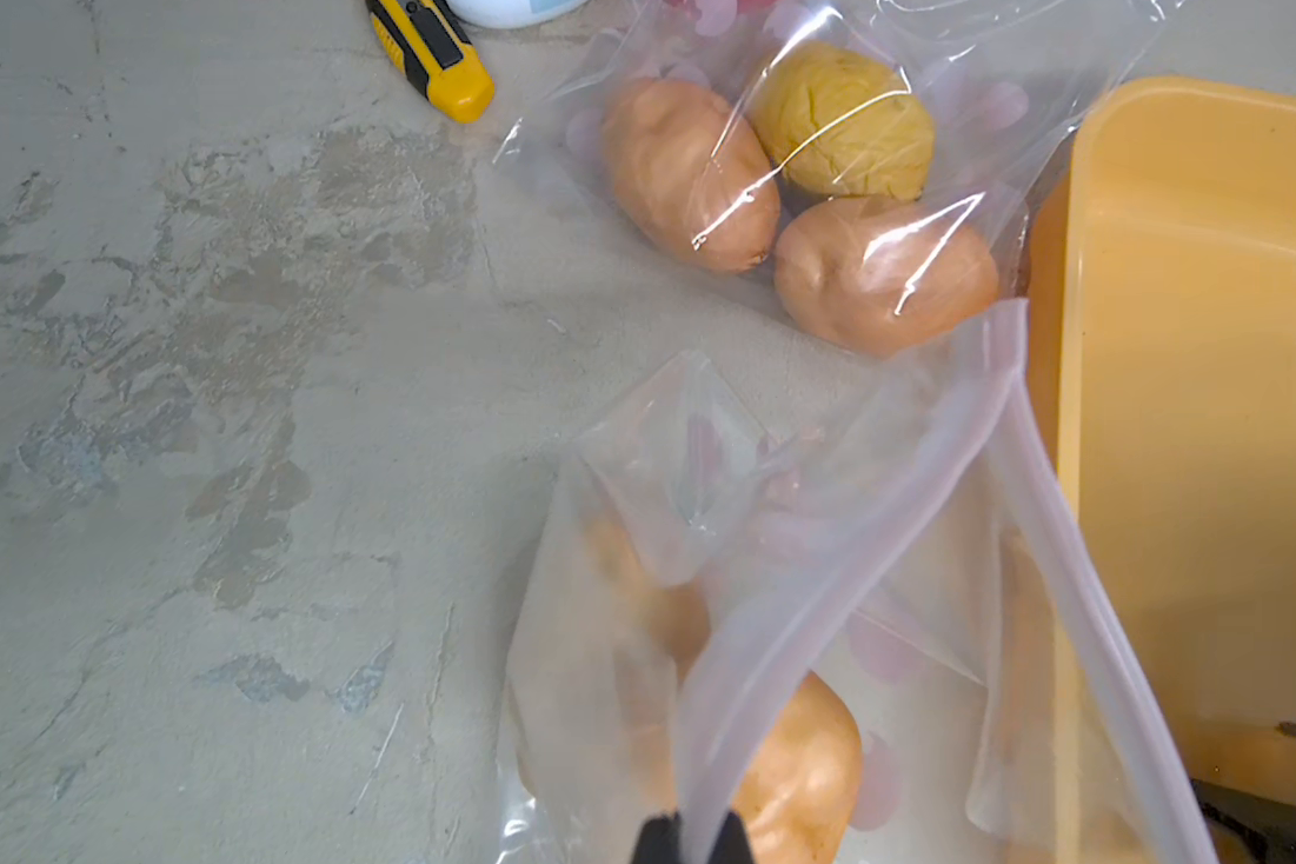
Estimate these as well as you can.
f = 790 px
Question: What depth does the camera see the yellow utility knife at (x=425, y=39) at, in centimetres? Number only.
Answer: 37.5

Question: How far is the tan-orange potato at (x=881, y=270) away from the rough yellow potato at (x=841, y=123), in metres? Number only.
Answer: 0.063

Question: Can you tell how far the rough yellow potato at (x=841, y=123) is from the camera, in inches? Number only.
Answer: 12.8

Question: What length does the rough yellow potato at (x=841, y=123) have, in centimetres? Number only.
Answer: 7.9

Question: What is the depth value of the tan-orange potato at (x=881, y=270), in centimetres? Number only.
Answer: 31.0

